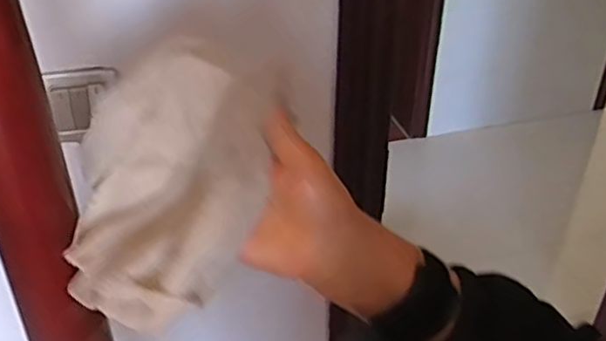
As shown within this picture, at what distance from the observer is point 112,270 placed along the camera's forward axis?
0.36 m

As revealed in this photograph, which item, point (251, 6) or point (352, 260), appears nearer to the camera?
point (352, 260)

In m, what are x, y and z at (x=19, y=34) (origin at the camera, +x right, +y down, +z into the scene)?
(-0.158, -0.076, 0.339)

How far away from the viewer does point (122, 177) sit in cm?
41.7

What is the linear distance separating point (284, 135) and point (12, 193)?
16.9 cm

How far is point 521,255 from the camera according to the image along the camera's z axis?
2195mm

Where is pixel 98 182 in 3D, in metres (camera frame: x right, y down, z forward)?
(-0.141, 0.008, 0.422)

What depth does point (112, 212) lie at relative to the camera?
410mm

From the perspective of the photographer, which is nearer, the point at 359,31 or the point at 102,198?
the point at 102,198

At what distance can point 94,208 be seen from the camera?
0.41m

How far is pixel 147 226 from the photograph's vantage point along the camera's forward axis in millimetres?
392

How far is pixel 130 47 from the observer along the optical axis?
0.66m

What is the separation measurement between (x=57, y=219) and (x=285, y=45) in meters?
0.40

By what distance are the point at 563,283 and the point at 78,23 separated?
6.470ft

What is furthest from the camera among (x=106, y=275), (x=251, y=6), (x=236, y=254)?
(x=251, y=6)

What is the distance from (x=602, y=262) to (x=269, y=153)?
6.385 feet

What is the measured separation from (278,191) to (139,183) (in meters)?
0.09

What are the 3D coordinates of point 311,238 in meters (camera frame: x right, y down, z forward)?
(0.006, 0.046, 0.410)

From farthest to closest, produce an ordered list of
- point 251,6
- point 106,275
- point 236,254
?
point 251,6 > point 236,254 > point 106,275

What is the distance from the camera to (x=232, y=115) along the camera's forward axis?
37.5 cm

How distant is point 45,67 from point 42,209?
0.33 m

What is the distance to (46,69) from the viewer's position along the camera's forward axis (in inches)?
25.93

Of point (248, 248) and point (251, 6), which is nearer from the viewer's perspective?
point (248, 248)
